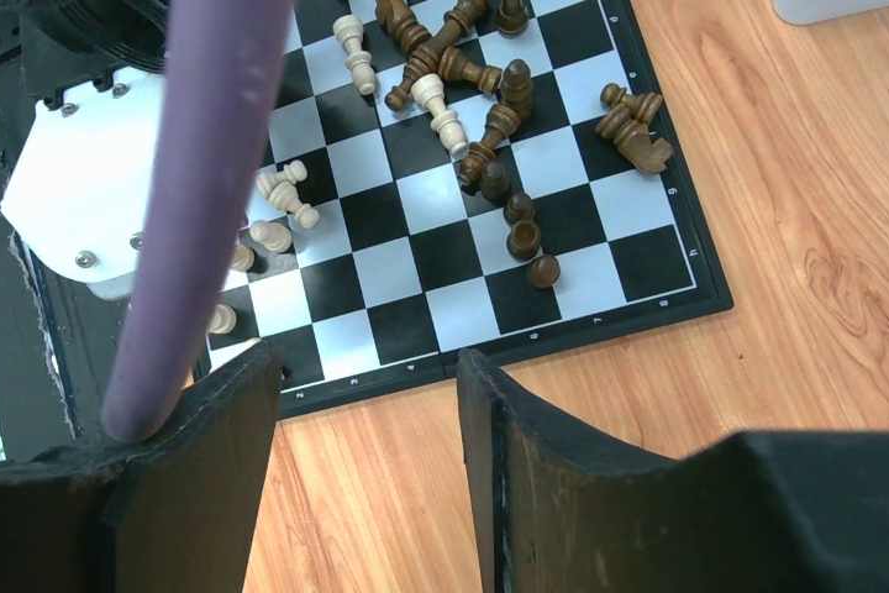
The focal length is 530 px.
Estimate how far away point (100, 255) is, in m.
0.17
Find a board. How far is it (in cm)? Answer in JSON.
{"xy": [394, 289], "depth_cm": 28.4}
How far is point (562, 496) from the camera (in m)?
0.06
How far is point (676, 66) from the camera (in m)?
0.28
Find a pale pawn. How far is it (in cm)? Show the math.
Pixel: (426, 92)
Endpoints: (421, 77), (461, 156)
Apparent size = √((461 − 421)² + (156 − 77)²) = 89 px
Actual size ≈ 4.6 cm
Distance from the camera = focal length × actual size ÷ apparent size = 530 × 4.6 ÷ 89 = 27.4 cm
